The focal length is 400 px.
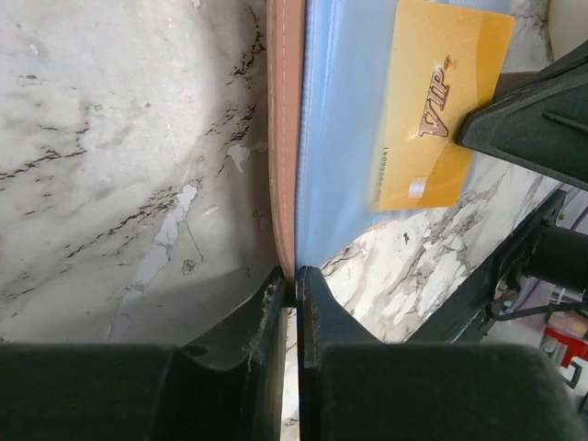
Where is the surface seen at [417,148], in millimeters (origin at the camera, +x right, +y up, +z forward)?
(54, 31, 170)

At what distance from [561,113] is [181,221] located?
0.530 feet

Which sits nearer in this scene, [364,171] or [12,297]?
[12,297]

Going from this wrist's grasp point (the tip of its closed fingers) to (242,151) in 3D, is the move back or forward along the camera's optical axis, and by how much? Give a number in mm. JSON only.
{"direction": "back", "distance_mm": 23}

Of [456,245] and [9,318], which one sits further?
[456,245]

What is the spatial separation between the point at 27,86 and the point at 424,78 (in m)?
0.130

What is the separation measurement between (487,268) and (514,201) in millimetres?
67

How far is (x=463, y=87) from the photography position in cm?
16.3

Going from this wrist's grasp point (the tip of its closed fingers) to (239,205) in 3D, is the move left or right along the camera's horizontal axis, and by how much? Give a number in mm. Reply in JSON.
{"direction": "left", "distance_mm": 19}

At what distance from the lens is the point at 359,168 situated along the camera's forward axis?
0.507 ft

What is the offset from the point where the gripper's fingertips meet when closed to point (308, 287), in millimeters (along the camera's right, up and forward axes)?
(3, 1, -31)

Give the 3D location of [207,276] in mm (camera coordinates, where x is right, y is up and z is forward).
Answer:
(-28, -18, 133)

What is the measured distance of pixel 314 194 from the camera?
13.4 cm

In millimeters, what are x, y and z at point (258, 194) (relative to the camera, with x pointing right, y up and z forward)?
(-12, 9, 137)

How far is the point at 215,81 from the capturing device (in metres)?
0.112

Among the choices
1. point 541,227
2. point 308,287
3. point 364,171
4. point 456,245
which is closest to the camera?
point 308,287

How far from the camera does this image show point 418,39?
145 mm

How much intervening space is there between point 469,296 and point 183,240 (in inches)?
12.20

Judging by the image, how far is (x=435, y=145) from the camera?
0.173m

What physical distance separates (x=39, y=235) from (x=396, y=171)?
0.429 ft

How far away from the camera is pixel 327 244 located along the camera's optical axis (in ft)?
0.504

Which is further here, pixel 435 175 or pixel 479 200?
pixel 479 200

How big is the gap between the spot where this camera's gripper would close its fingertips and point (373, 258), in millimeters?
71

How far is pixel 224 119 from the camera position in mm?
118

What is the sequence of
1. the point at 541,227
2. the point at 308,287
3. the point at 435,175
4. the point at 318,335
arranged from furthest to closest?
the point at 541,227 → the point at 435,175 → the point at 308,287 → the point at 318,335

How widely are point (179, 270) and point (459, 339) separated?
32.6cm

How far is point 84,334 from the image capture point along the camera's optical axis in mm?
110
